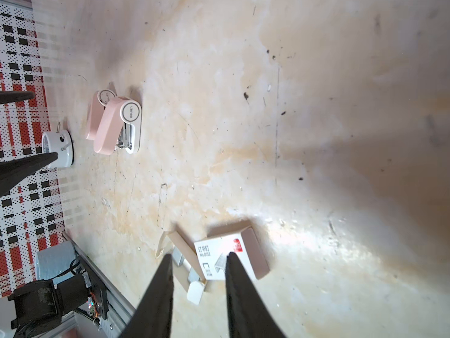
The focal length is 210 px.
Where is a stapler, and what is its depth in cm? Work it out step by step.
Pixel: (112, 128)
Endpoints: (111, 153), (115, 94)
Size in pixels = √((115 − 111)² + (153 − 94)²) = 59 px
True size ≈ 6.5 cm
Distance from the camera = focal length × true size / size in pixels = 210 × 6.5 / 59 = 23.1 cm
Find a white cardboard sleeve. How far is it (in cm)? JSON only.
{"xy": [239, 241], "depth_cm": 14.3}
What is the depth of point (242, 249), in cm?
14.2
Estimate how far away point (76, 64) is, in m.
0.399
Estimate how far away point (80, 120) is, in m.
0.421
